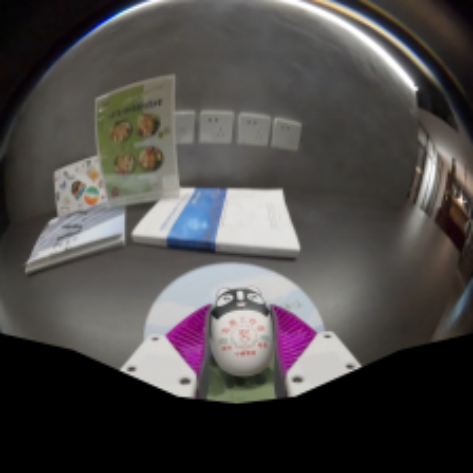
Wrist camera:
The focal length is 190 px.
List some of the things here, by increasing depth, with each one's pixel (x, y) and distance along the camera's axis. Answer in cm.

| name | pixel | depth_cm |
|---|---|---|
| green menu sign | [134, 123] | 31.3 |
| white and blue book | [256, 222] | 35.5 |
| white wall socket | [184, 121] | 40.1 |
| white wall socket | [216, 127] | 42.9 |
| white wall socket | [254, 129] | 45.1 |
| white wall socket | [286, 134] | 47.1 |

